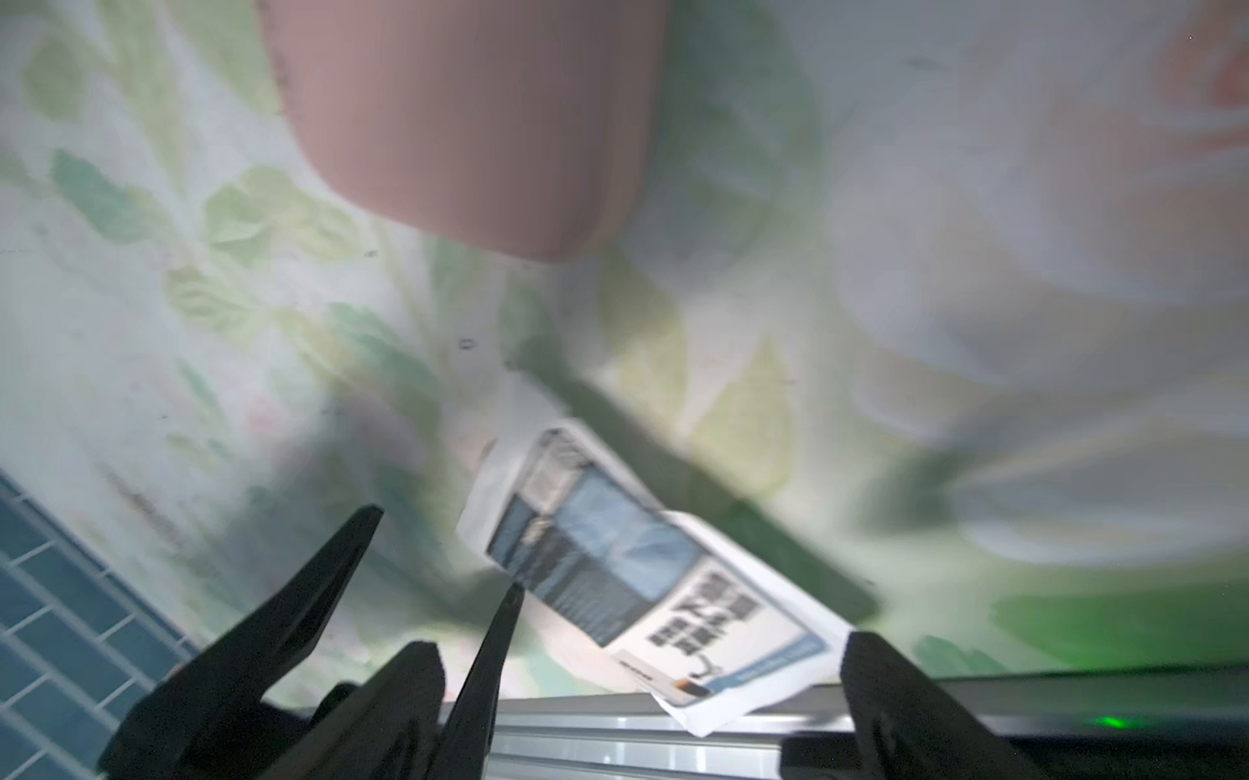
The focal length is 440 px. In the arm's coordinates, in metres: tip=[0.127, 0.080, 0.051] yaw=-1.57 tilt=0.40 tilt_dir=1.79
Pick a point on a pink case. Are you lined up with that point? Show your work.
Pink case: at (470, 115)
Going straight down, the gripper lands at: (686, 515)
Gap right in the picture ~ -0.037 m
Gap up in the picture ~ 0.093 m
Picture right, in the arm's axes = (cos(yaw), sin(yaw)) = (cos(-1.57), sin(-1.57)) = (0.001, -1.000)
Picture up, in the arm's axes = (-sin(yaw), cos(yaw)) = (1.000, 0.001)
Move = gap right * picture right + gap up * picture up = -0.037 * (0.001, -1.000) + 0.093 * (1.000, 0.001) = (0.093, 0.037) m
New position = tip + move = (0.127, 0.080) + (0.093, 0.037) = (0.220, 0.117) m
Length of the move = sqrt(0.093**2 + 0.037**2) = 0.100 m
Lined up (within 0.02 m)? 0.100 >= 0.02, so no
